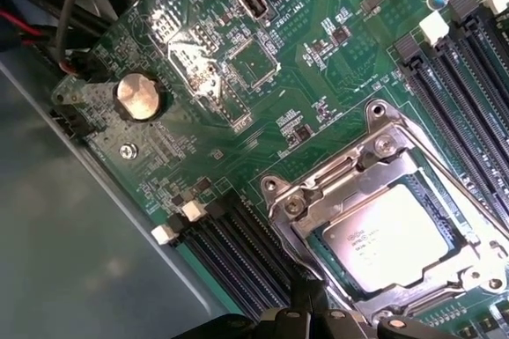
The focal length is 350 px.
### Teleop here, how wide is the cpu near <387, 234> so I can set the jaws?
4.2 cm

### In the actual world, the green motherboard near <221, 65> is how far from the metal-framed socket near <304, 198>?
6.7 cm

